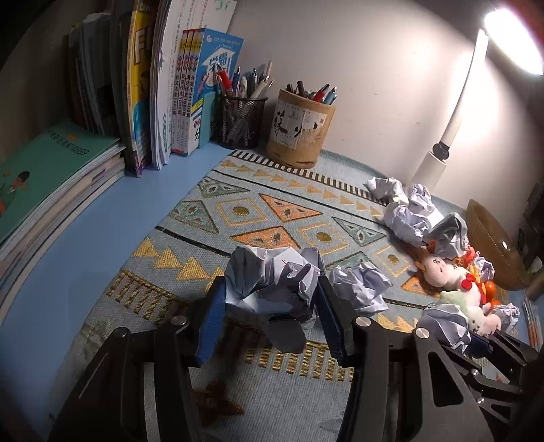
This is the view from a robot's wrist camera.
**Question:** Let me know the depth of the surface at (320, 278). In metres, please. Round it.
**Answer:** Approximately 0.11 metres

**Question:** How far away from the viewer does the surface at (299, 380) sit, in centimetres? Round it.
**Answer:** Approximately 12 centimetres

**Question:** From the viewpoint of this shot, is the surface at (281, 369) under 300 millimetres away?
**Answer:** Yes

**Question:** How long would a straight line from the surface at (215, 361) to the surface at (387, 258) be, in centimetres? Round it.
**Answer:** Approximately 22 centimetres

